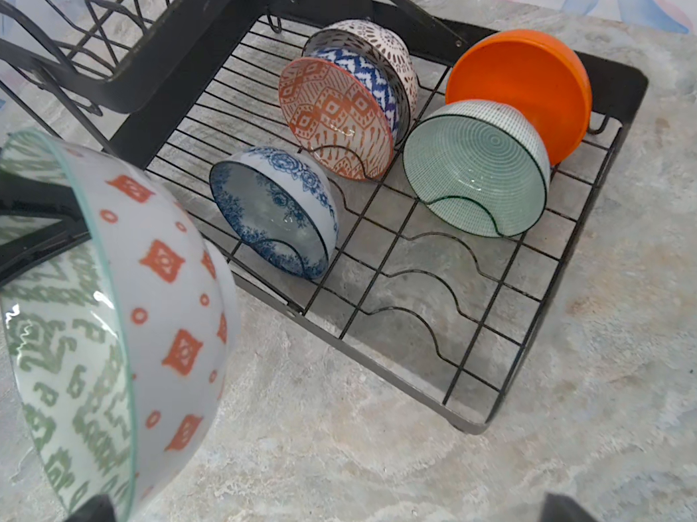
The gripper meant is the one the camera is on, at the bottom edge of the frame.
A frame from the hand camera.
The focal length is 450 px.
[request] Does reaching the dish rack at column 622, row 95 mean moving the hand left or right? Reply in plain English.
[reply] With respect to the fingers, the dish rack at column 622, row 95 is located on the right.
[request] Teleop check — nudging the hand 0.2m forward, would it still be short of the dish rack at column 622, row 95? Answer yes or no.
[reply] yes
